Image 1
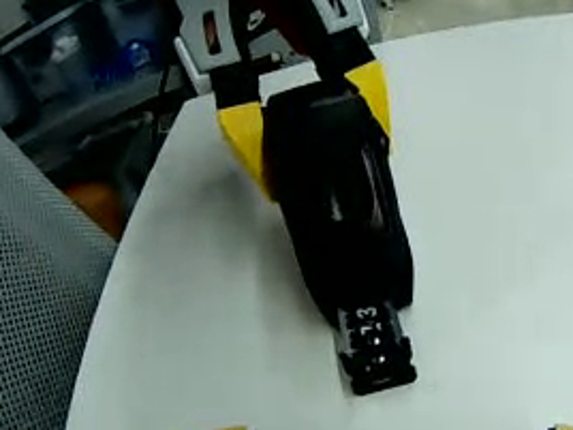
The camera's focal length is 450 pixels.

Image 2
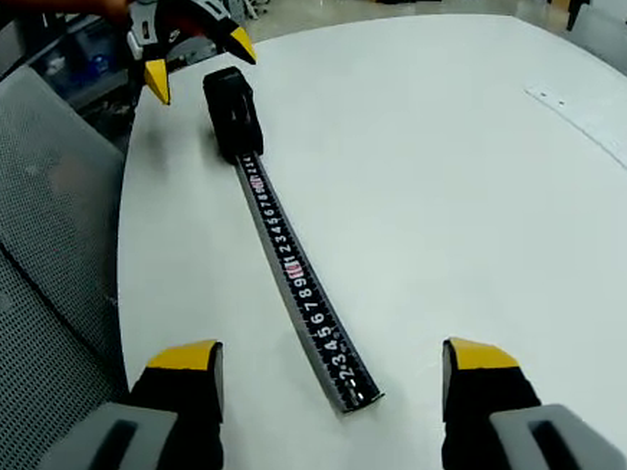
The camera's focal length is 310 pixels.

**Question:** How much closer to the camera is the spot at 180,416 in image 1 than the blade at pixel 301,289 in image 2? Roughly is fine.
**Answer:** 27 millimeters

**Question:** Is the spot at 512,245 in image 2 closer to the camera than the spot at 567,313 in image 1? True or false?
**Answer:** False

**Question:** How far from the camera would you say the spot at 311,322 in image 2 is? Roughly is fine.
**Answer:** About 185 millimeters

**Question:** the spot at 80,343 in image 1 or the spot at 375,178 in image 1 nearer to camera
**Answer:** The spot at 375,178 in image 1

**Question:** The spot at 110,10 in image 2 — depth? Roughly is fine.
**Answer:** About 220 millimeters

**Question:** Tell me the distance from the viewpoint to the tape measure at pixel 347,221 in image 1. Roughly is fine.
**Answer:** About 165 millimeters

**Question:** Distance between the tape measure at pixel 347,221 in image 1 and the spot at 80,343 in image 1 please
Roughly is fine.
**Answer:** About 186 millimeters

